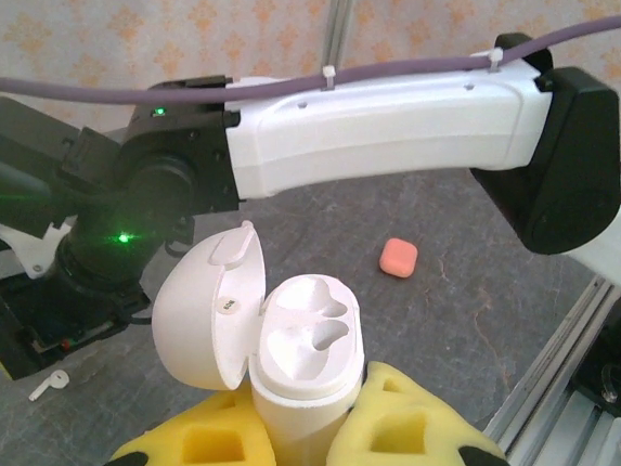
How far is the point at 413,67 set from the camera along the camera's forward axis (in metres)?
0.25

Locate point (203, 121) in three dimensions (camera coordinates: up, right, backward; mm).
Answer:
(58, -56, -222)

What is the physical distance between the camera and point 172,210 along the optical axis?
0.764 feet

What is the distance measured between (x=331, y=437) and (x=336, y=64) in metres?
1.05

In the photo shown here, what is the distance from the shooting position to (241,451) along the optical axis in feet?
0.21

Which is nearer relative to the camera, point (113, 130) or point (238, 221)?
point (238, 221)

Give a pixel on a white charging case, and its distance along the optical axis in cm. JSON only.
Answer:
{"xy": [303, 358], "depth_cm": 7.9}

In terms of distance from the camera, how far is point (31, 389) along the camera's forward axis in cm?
37.4

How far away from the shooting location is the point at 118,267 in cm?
27.4

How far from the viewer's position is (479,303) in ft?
1.77

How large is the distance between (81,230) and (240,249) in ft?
0.71

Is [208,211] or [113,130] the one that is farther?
[113,130]

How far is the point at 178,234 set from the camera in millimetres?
246

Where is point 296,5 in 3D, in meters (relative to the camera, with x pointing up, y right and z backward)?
(0.470, -0.030, -0.885)

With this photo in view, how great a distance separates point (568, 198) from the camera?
25.7cm

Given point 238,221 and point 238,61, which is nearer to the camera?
point 238,221

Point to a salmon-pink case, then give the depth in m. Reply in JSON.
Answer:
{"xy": [396, 256], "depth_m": 0.556}

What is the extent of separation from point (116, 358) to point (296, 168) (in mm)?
294

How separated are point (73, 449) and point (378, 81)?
0.37 meters
